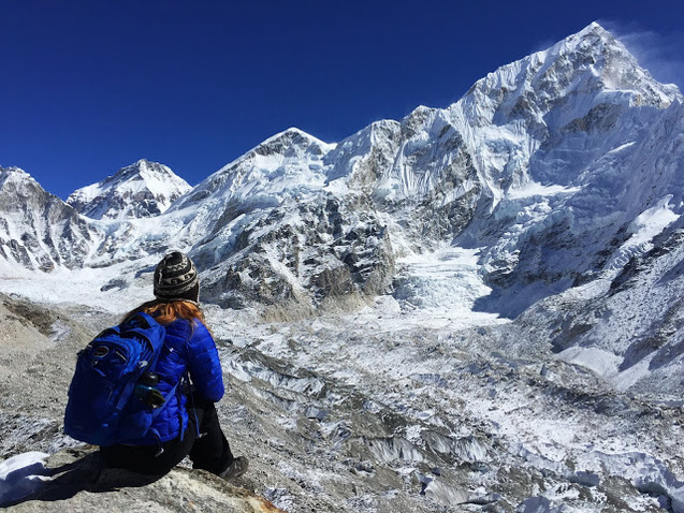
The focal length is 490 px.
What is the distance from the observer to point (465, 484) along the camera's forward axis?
1900cm

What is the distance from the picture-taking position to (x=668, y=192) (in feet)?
210

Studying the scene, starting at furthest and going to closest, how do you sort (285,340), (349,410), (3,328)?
1. (285,340)
2. (349,410)
3. (3,328)

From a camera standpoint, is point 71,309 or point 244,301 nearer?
point 71,309

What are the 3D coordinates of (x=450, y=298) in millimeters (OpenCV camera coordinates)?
(16467, 6440, 75062)

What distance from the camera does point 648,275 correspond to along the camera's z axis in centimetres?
4725

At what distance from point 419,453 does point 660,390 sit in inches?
784

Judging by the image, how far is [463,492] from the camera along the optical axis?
1797 centimetres

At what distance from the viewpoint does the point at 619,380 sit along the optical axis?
117 ft

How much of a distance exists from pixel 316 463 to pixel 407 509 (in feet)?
10.2

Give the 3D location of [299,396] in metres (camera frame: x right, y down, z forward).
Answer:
(-2.28, 7.44, 26.25)

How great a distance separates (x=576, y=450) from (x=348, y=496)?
16789 millimetres

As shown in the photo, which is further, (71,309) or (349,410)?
(71,309)

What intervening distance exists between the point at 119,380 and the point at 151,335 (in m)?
0.38

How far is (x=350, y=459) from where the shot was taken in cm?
1714

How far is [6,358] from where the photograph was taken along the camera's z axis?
14023 mm

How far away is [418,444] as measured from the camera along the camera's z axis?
21719 millimetres

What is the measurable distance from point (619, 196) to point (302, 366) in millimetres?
63854

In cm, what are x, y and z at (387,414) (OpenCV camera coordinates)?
(231, 810, 2530)

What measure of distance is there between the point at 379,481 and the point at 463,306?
60.3 meters

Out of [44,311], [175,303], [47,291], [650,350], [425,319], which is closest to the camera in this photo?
[175,303]

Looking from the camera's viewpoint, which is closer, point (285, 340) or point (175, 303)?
point (175, 303)

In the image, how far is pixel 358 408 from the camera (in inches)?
1033
